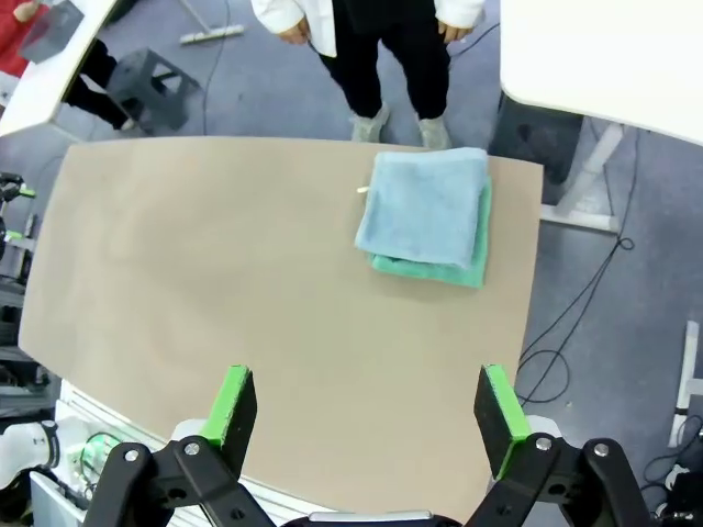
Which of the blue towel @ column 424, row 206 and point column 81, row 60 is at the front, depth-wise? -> blue towel @ column 424, row 206
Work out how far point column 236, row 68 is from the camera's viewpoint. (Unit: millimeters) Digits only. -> 1961
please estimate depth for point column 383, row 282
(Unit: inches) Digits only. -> 24.0
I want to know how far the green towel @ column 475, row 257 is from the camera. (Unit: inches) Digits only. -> 22.0
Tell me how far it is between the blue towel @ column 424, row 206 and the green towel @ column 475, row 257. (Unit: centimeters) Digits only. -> 10.6
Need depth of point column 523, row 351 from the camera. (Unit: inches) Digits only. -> 52.9
